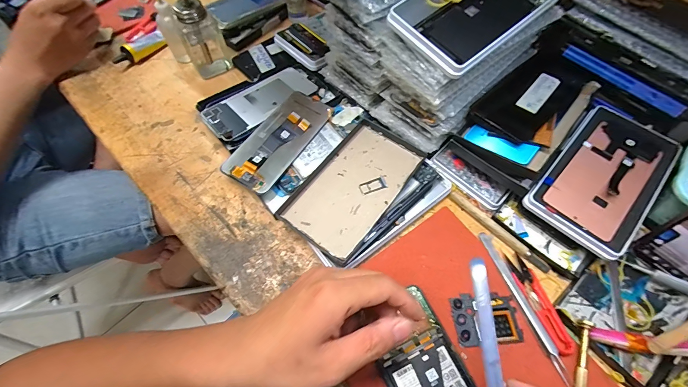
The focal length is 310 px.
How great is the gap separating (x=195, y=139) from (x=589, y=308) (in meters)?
0.503

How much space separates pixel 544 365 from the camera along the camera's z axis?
0.294 meters

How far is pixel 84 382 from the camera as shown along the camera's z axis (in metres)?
0.244

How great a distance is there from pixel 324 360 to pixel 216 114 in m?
0.340

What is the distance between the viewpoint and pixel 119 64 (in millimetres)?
465

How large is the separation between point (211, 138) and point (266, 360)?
0.310 metres

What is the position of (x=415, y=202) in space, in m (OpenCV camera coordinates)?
(0.087, 0.011, 0.379)

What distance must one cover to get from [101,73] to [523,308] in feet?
2.119

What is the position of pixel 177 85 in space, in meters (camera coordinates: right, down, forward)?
(-0.251, -0.162, 0.468)

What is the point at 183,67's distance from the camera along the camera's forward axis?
0.485 meters

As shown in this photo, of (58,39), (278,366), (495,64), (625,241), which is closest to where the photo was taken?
(278,366)

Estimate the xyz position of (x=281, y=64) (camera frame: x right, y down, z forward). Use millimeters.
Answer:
(-98, -201, 486)

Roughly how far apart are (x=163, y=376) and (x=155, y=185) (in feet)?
0.777

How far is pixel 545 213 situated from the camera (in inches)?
12.99

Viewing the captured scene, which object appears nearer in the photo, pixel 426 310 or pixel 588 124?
pixel 426 310

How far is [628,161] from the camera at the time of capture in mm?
352

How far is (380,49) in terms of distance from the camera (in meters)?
0.350

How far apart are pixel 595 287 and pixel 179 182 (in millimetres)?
491

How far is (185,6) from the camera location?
401 millimetres

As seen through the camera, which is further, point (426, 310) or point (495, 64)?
point (495, 64)

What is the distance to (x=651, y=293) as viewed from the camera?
0.329 m

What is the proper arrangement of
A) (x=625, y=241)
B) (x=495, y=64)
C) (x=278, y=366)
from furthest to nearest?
(x=495, y=64) → (x=625, y=241) → (x=278, y=366)

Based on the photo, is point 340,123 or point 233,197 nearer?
point 233,197
